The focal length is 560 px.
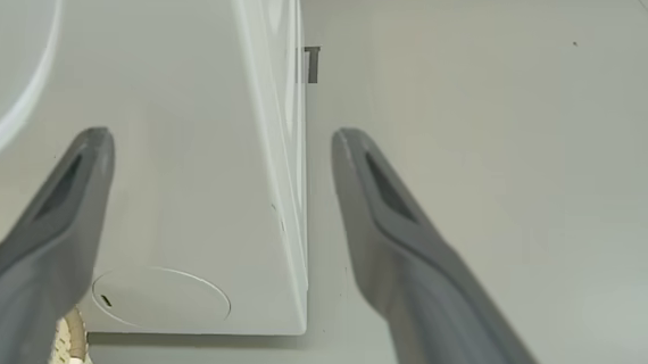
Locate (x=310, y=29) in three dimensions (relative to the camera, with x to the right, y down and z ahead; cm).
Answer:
(-1.5, -20.3, 73.9)

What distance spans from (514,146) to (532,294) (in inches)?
6.35

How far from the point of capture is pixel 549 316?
485 mm

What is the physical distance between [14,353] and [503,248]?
19.68 inches

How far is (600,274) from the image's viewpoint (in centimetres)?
50.9

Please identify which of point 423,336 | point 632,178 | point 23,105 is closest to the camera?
point 423,336

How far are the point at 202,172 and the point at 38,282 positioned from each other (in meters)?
0.23

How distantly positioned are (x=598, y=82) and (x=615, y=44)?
7.3cm

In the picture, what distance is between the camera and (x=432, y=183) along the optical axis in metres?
0.57

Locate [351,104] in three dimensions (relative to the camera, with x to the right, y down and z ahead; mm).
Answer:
(31, -88, 647)

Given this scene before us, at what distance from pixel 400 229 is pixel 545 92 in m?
0.61

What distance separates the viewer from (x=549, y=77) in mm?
663

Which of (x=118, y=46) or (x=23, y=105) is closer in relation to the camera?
(x=118, y=46)

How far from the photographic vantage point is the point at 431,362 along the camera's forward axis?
0.07 meters

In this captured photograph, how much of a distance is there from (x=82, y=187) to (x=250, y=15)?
18.1cm

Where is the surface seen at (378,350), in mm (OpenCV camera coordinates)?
(37, 125, 462)

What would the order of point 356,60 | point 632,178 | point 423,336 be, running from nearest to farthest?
1. point 423,336
2. point 632,178
3. point 356,60

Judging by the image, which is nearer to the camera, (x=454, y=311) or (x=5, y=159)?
(x=454, y=311)

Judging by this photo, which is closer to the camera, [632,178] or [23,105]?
[23,105]

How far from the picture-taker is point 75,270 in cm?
7.7

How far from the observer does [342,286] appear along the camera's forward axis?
498 millimetres

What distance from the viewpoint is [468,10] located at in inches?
29.52

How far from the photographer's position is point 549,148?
59.7 cm
